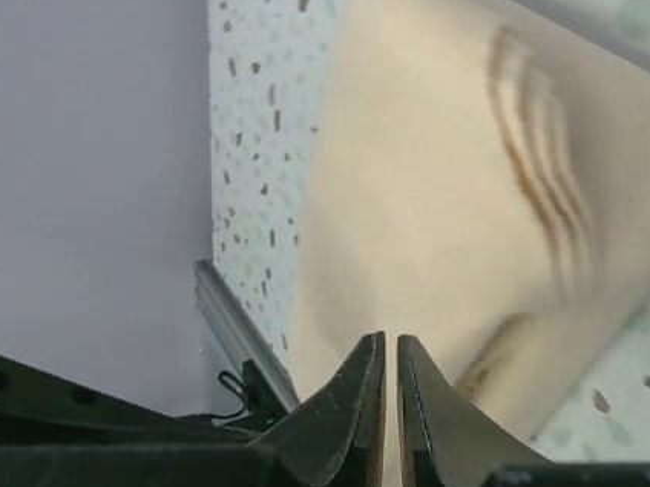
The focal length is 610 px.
1. Which of these two is further from the camera: the point at [151, 35], the point at [103, 389]?
The point at [103, 389].
2. Hey, which is nearer the camera, the point at [262, 391] or the point at [535, 426]?
The point at [535, 426].
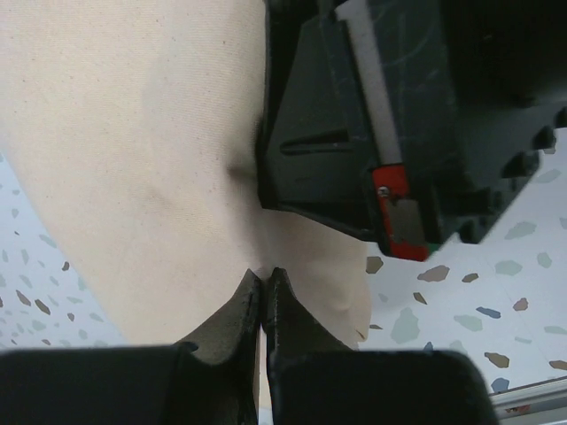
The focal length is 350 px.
3. Which of these two is further from the camera: the point at [128, 199], the point at [165, 112]?
The point at [128, 199].
4. Hey, which is nearer the camera, the point at [56, 258] or the point at [554, 202]?
The point at [554, 202].
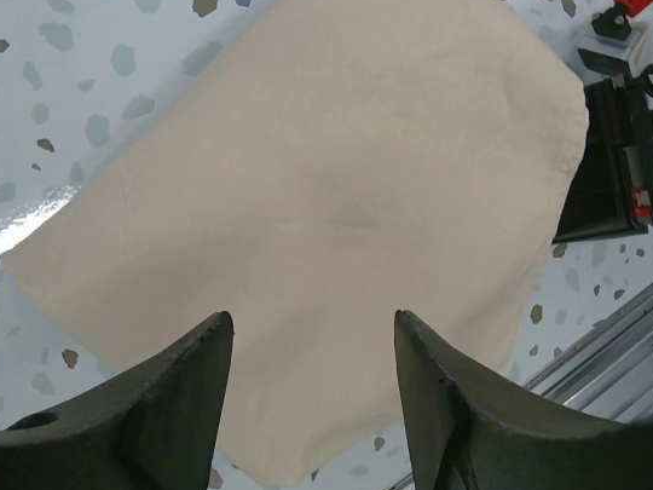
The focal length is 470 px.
5. Which of these two is further from the camera: the point at [489, 217], the point at [474, 364]?
The point at [489, 217].
6. Hey, which is nearer the camera, the point at [223, 276] or the point at [452, 392]?
The point at [452, 392].
